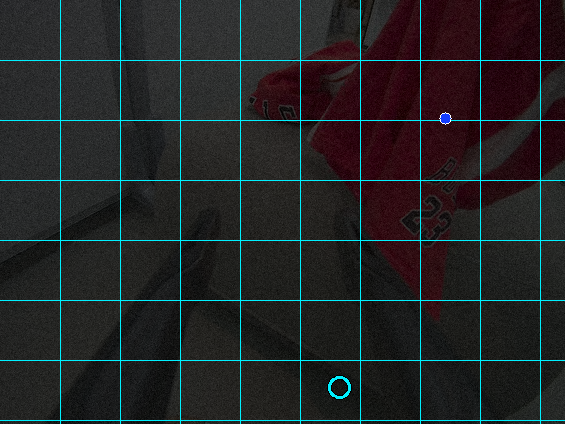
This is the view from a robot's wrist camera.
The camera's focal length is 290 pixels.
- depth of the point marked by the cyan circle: 0.478 m.
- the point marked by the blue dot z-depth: 0.214 m.
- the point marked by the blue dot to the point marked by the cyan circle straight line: 0.456 m.
